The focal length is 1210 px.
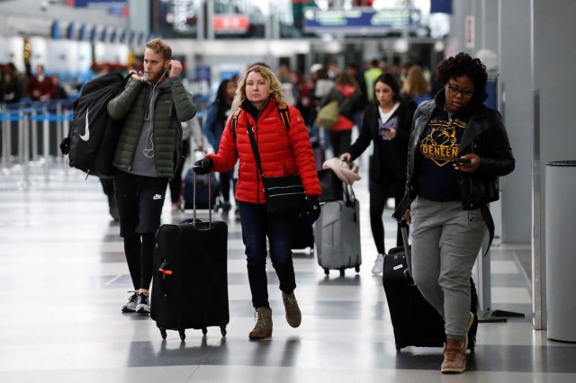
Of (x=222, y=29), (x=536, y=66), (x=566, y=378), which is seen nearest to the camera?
(x=566, y=378)

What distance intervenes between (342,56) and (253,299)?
4819 cm

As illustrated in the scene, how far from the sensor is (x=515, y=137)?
12062 millimetres

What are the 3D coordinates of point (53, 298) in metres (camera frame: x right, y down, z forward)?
(-1.75, 0.80, 8.98)

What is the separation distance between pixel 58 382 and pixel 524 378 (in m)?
2.39

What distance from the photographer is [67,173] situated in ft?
74.8

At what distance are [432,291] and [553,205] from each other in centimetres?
113

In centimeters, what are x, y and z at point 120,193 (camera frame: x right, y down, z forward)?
(-112, 2, 807)

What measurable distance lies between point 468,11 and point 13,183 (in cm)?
878

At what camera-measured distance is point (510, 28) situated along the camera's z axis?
39.5ft

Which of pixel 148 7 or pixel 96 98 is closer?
pixel 96 98

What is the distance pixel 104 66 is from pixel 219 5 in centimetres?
4170

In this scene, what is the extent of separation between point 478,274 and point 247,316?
1575 millimetres

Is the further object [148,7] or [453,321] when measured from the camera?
[148,7]

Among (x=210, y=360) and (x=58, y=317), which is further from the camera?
(x=58, y=317)

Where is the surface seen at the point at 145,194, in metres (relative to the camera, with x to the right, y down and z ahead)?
(-0.95, 0.02, 8.01)

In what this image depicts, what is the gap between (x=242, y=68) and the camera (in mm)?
48594

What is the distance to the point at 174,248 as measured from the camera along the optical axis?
7.07m

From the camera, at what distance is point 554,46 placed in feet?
25.4

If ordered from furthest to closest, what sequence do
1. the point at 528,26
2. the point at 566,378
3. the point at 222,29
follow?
1. the point at 222,29
2. the point at 528,26
3. the point at 566,378

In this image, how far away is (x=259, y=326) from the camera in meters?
7.27

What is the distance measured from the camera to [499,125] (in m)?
6.26

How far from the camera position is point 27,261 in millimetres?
11211
